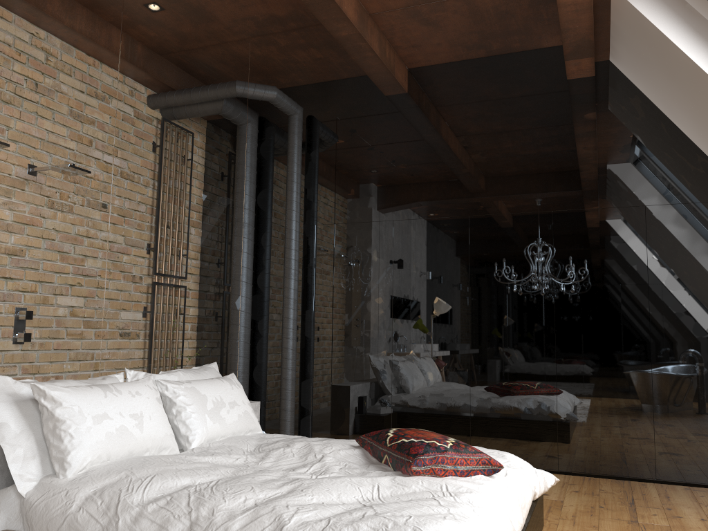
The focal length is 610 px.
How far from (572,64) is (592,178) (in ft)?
2.88

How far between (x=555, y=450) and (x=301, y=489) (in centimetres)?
293

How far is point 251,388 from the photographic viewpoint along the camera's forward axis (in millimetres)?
5665

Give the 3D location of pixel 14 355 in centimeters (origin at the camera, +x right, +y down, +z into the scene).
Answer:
(-162, 43, 293)

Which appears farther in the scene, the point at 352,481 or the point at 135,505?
the point at 352,481

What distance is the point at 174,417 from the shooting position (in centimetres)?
323

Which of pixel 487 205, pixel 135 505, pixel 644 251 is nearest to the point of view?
pixel 135 505

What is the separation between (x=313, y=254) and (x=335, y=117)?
1.28 m

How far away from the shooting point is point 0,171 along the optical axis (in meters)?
2.89

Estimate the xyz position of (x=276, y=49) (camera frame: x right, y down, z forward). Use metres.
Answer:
(-0.65, -1.80, 5.12)

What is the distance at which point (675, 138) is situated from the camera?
15.0 ft

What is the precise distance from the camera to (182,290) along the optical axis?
162 inches

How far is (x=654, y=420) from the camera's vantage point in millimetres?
4409

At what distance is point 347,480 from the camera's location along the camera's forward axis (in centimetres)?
248

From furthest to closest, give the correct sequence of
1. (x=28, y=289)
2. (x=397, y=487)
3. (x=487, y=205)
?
(x=487, y=205), (x=28, y=289), (x=397, y=487)

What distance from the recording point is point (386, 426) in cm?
514

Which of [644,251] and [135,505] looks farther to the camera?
[644,251]

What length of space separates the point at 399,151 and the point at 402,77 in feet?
2.05

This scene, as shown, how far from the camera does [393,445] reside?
112 inches

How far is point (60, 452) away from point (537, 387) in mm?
3448

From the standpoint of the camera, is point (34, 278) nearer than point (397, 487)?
No

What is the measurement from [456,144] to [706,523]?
3.24 m

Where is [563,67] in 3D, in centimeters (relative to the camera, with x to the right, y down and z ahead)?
(168, -160, 494)
